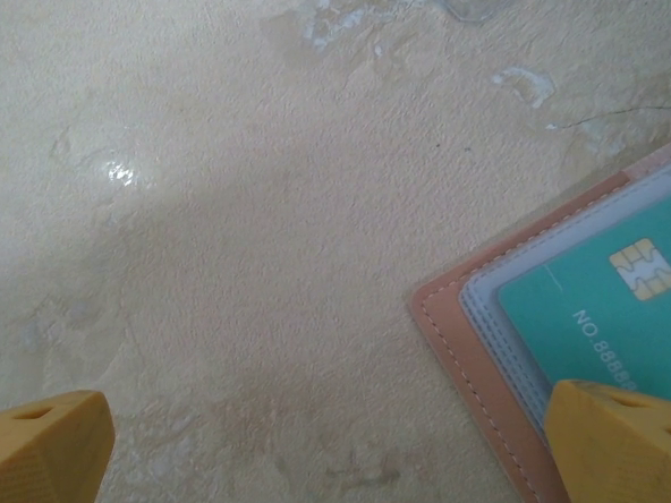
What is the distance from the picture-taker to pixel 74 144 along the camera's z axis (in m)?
0.143

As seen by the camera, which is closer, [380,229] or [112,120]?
[380,229]

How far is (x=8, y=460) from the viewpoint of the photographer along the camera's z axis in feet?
0.213

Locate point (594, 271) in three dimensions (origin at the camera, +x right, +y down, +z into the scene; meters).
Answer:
(0.056, 0.004, 0.097)

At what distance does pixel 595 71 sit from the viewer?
0.111m

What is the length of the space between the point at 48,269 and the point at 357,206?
102 mm

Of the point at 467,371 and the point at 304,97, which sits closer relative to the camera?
the point at 467,371

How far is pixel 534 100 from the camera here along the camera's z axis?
0.113 metres

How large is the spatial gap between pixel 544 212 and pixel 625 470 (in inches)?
2.26

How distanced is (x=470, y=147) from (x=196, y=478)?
11.4 cm

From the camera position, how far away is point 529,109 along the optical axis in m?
0.113

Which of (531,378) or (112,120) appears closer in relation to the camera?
(531,378)

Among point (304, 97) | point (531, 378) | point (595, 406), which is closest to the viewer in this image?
point (595, 406)

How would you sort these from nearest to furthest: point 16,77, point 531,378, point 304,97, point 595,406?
point 595,406
point 531,378
point 304,97
point 16,77

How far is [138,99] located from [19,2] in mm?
72

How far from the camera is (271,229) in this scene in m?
0.124

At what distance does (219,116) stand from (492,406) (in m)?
0.109

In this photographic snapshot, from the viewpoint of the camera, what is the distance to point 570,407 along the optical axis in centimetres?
8.8

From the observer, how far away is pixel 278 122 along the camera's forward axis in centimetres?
12.8

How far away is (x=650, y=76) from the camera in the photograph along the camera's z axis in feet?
0.354

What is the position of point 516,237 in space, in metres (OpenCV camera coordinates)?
(0.044, -0.004, 0.109)

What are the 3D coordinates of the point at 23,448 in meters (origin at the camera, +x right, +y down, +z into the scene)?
(-0.050, 0.031, 0.068)

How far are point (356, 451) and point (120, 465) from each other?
2.69 inches
